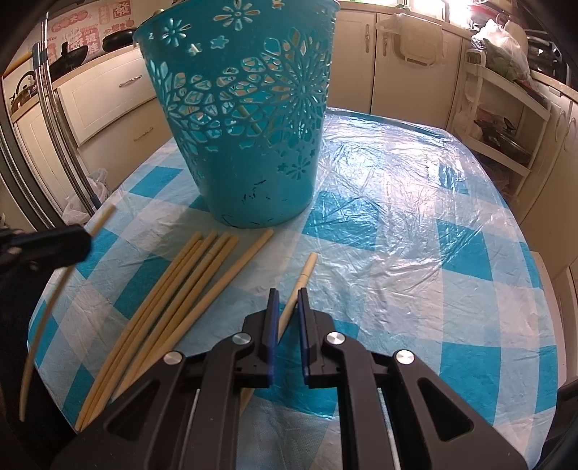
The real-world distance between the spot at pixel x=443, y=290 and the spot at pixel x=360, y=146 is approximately 20 centimetres.
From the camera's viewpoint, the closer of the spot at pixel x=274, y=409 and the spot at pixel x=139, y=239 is the spot at pixel x=274, y=409.
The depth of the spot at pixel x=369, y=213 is 18 centimetres.
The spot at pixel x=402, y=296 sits 13 centimetres from the camera.
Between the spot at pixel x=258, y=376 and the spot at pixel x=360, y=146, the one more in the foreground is the spot at pixel x=258, y=376.
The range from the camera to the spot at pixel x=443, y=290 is 12 centimetres.
